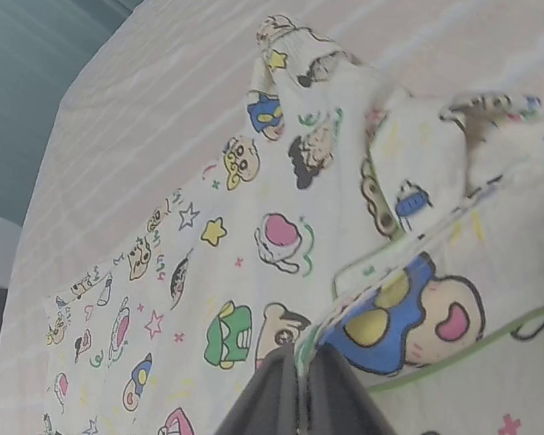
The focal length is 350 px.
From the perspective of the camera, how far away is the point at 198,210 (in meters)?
0.32

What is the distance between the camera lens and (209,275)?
278 millimetres

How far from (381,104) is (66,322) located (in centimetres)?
45.1

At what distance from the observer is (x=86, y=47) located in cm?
133.6

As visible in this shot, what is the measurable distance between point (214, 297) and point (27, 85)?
1.74m

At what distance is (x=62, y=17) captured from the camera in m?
1.20

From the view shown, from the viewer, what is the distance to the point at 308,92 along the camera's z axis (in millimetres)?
255

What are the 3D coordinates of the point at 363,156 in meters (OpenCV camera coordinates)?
(0.050, -0.033, 0.184)

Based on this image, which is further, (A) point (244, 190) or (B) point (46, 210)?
(B) point (46, 210)

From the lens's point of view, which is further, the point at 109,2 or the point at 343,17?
the point at 109,2

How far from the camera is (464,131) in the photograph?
0.14m

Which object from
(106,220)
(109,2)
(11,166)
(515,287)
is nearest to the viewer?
(515,287)

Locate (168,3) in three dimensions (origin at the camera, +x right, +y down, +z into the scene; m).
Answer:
(-0.267, -0.525, 0.752)

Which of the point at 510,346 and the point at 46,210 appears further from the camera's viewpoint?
the point at 46,210

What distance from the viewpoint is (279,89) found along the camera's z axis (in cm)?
27.4

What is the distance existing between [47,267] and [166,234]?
37.0cm

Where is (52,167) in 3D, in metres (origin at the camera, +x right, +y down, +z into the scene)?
(-0.571, -0.115, 0.816)

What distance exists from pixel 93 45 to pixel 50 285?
4.150ft

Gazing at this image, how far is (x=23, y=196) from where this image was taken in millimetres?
1954

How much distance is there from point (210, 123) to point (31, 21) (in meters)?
1.44

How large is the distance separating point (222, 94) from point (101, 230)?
0.821 ft

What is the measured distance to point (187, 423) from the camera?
0.778ft

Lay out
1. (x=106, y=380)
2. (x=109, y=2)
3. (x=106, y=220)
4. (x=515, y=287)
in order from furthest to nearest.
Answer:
(x=109, y=2), (x=106, y=220), (x=106, y=380), (x=515, y=287)
